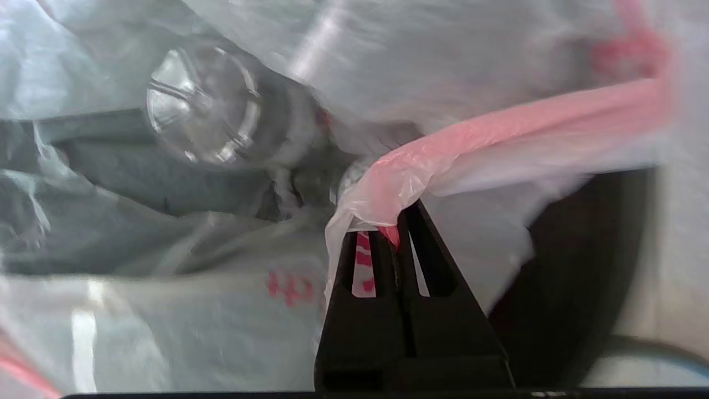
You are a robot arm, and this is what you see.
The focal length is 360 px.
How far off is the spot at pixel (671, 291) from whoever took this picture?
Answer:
341mm
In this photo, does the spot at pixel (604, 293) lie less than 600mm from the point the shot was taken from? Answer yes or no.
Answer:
yes
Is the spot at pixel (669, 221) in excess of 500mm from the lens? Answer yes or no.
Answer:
no
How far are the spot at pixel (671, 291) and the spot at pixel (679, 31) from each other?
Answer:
242mm
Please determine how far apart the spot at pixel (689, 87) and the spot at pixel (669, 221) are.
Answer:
124mm
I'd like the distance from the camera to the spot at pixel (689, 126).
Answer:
318mm
